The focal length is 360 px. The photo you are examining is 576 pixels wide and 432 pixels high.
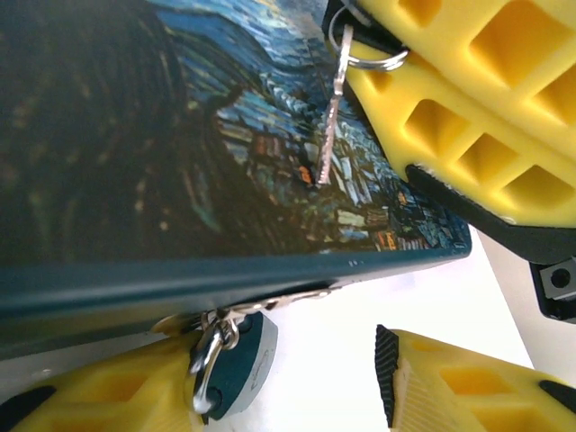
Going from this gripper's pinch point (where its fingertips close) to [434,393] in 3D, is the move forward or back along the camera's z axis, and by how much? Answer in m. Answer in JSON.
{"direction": "back", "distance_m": 0.034}

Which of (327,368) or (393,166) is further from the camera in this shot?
(327,368)

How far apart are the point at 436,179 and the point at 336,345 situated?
0.111 m

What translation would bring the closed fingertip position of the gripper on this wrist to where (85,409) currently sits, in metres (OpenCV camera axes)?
(-0.035, -0.003, -0.036)

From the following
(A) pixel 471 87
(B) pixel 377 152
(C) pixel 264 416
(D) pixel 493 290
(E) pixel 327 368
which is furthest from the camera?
(D) pixel 493 290

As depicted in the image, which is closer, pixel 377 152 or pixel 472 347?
pixel 377 152

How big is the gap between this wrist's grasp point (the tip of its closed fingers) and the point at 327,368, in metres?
0.069

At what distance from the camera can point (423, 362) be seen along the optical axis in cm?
7.0

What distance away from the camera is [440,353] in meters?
0.075

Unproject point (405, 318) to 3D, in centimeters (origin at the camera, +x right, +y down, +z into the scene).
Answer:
(7.4, 6.5, 22.3)

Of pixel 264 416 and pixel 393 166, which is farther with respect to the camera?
pixel 264 416

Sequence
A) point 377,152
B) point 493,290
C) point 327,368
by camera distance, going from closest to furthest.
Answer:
point 377,152
point 327,368
point 493,290

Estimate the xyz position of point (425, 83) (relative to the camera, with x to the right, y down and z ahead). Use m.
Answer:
(0.024, -0.023, 0.061)

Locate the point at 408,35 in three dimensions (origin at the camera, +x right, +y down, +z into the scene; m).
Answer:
(0.019, -0.028, 0.055)

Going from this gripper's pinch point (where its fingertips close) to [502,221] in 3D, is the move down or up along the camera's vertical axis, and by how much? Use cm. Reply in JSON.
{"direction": "up", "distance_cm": 3.4}

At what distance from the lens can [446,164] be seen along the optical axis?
0.070 m

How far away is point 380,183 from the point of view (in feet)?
0.241

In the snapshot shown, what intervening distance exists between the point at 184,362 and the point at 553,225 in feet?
0.261

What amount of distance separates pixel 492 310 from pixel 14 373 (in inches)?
16.69

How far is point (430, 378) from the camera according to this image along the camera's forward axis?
0.065 meters

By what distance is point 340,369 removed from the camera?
15.9cm

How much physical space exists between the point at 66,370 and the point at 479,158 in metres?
0.106

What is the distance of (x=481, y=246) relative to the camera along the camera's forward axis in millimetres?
450

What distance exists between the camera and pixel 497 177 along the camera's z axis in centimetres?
6.7

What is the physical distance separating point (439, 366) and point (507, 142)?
0.044 meters

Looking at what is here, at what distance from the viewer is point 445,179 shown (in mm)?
73
